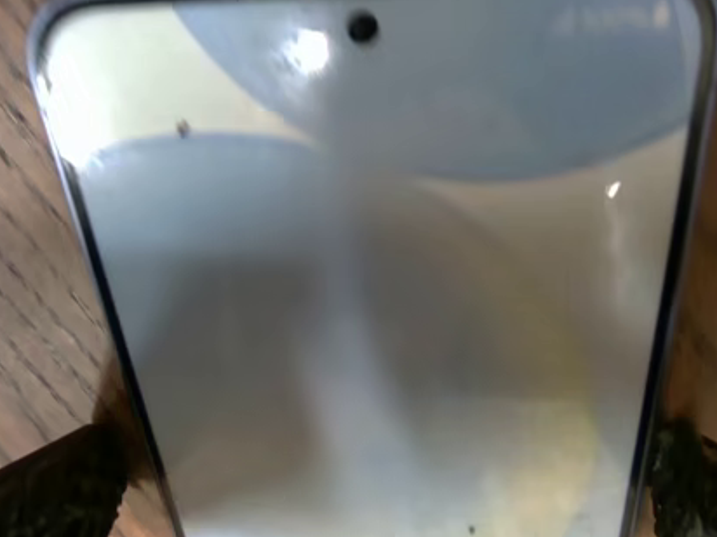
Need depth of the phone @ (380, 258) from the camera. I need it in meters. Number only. 0.071
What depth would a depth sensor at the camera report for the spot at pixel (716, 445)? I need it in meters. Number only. 0.082
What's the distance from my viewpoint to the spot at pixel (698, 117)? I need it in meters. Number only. 0.060
